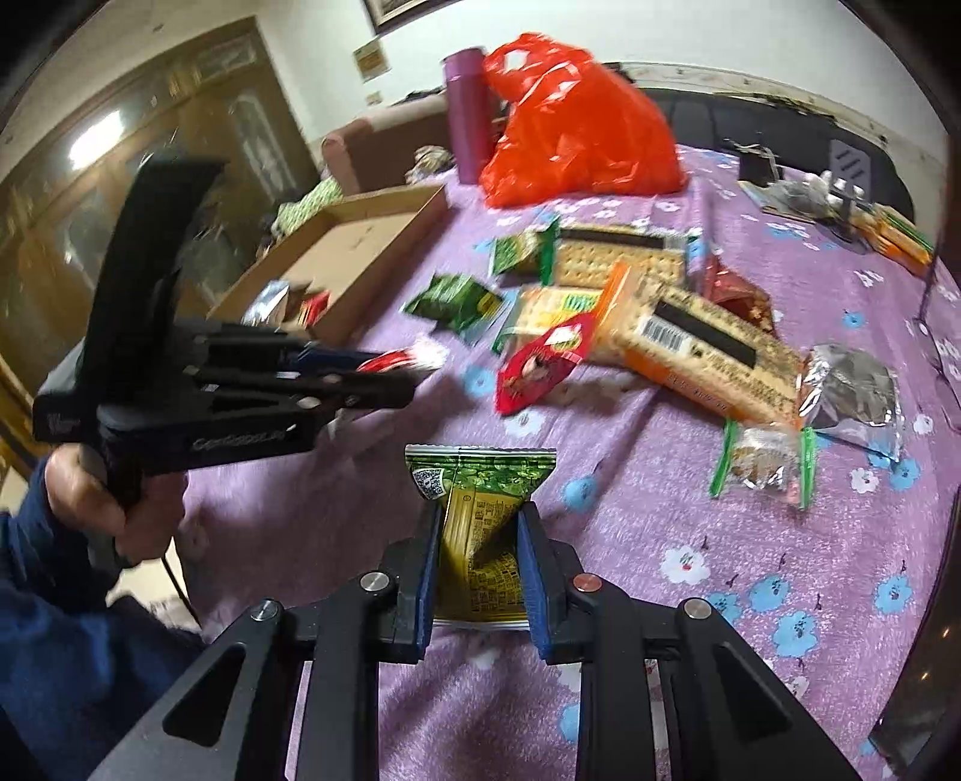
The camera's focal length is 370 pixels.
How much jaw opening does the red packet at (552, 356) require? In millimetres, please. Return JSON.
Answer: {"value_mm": 24}
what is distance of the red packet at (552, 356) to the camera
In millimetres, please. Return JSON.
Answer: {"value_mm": 165}
